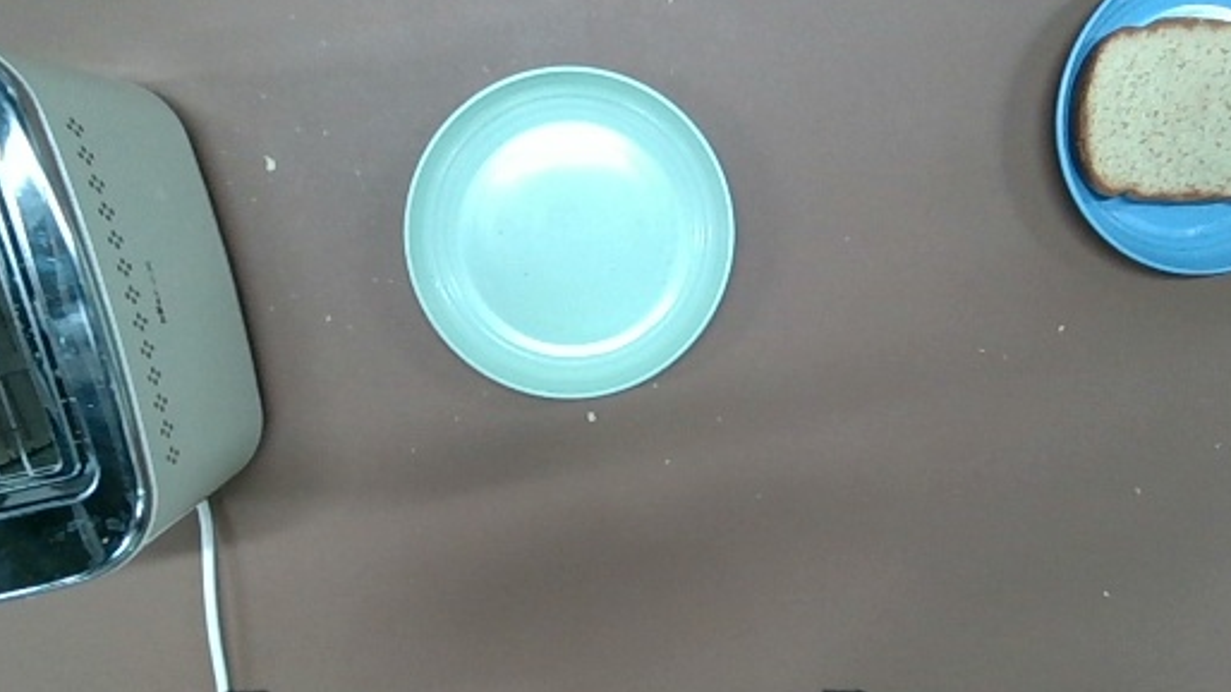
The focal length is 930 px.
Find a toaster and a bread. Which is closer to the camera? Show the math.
Toaster: at (22, 195), depth ≈ 39.1 cm
Bread: at (1189, 111), depth ≈ 56.4 cm
Comparison: 39.1 < 56.4
Closer: toaster
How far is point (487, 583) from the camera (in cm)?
62.1
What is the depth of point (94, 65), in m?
0.554
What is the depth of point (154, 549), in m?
0.605
